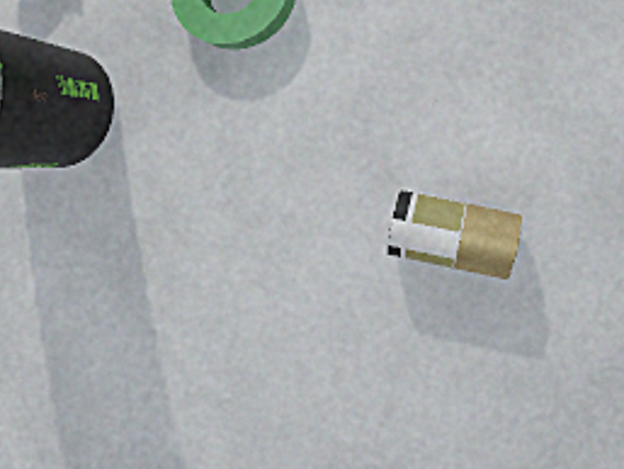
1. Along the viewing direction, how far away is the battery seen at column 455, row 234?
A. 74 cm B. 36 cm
B.
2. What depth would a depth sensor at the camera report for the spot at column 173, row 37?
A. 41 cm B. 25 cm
A.
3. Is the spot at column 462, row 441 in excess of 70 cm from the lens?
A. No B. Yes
A.
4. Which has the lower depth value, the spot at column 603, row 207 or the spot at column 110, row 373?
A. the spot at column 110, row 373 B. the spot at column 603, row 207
B.
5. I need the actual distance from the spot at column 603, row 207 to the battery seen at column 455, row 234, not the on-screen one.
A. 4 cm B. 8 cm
B.
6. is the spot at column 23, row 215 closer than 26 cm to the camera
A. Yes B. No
B.
